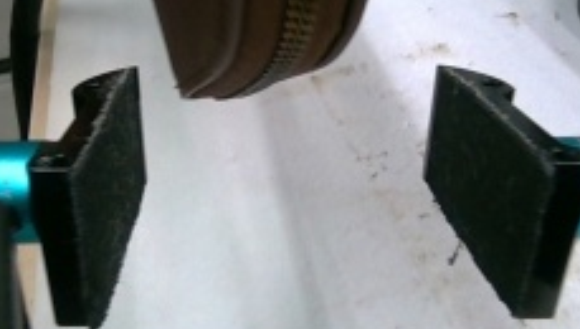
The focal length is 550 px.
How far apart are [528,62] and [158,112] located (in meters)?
0.19

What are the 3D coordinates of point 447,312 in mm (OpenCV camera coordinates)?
(52, 49, 192)

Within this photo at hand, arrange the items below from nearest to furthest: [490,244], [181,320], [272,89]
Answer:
1. [490,244]
2. [181,320]
3. [272,89]

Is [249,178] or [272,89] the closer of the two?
[249,178]

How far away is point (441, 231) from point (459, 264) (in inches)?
0.59

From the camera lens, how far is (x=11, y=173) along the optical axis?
7.9 centimetres

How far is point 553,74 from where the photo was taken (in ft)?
0.90

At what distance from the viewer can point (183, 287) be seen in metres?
0.20

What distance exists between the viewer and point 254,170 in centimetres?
24.4

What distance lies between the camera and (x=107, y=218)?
0.295 ft

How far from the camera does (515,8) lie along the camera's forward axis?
31.6 cm

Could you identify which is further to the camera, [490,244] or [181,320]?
[181,320]

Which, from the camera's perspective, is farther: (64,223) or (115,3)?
(115,3)

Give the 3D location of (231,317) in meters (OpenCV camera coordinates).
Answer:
(-0.021, 0.054, 0.195)

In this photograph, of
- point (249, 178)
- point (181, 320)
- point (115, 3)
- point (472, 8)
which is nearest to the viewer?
point (181, 320)

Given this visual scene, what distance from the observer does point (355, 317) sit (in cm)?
19.2

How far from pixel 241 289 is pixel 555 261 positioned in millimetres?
134

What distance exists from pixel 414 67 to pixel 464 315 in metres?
0.14

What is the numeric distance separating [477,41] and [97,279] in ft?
0.86

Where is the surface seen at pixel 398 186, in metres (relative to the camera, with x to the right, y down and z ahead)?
(0.044, 0.009, 0.232)

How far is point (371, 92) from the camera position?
274mm

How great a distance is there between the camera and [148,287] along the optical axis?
0.21 metres

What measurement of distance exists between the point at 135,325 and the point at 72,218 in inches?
5.20
